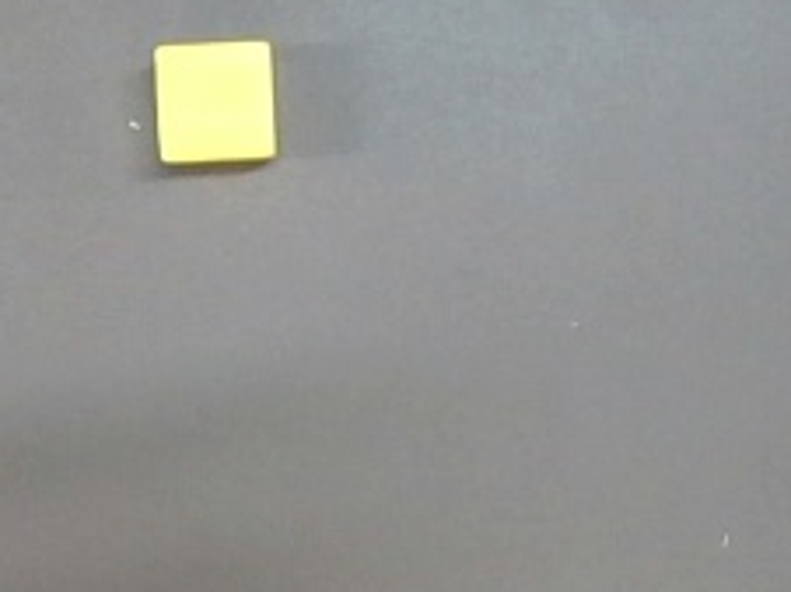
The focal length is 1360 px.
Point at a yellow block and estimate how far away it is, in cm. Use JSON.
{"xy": [211, 89], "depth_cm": 58.5}
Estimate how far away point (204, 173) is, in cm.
62.7
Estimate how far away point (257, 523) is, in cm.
65.3
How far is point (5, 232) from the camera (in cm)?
63.7
